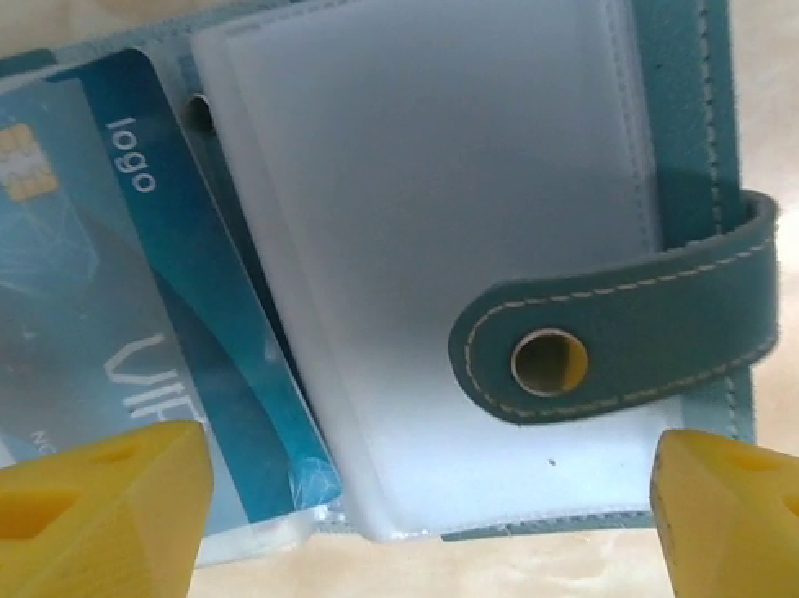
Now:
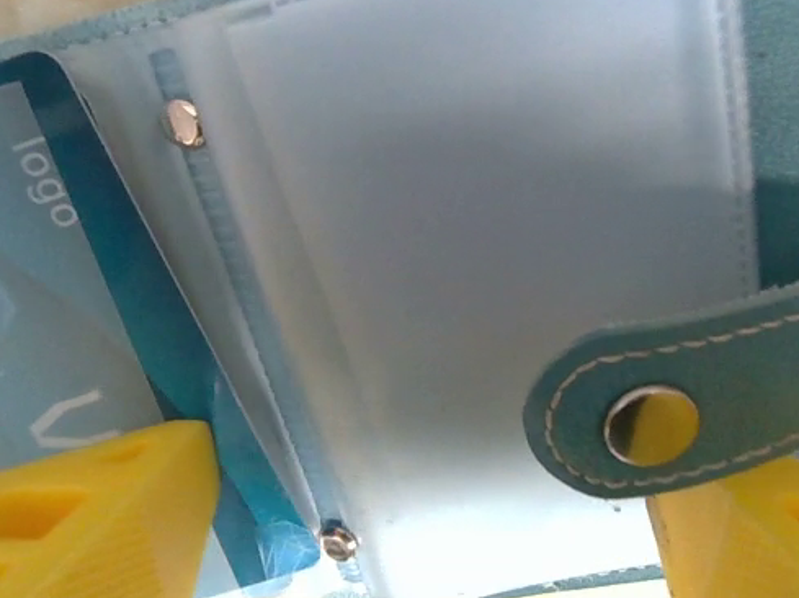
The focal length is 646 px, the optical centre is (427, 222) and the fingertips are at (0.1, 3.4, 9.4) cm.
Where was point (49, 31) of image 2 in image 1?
[100, 39]
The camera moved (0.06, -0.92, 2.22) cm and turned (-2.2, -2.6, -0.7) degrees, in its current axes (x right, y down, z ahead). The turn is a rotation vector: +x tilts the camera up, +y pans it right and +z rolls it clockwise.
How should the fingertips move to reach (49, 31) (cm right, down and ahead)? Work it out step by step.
Match in image 1: (100, 39)
Lens distortion: small
Without the rotation = (100, 39) rotated by (2.2, 2.6, 0.7) degrees = (135, 12)
Parallax in x = 135 - 49 = 86 px
Pixels from centre = 135 - 427 = -292 px
Depth = (focal length × move right - pixels from centre × move ahead) / parallax = (646 × 0.06 - (-292) × 2.22) / 86 = (38.76 - (-648.24)) / 86 = 687 / 86 = 8.0 cm
Right of the camera = (x - centre x) × depth / focal length = (49 - 427) × 8.0 / 646 = -4.7 cm
Down from the camera = (y - centre y) × depth / focal length = (31 - 222) × 8.0 / 646 = -2.4 cm
Offset = (right, down, depth) - fingertips = (-4.7, -2.4, 8.0) - (0.1, 3.4, 9.4) = (-4.8, -5.8, -1.4) cm
Would closing now pinch that exact spot? no
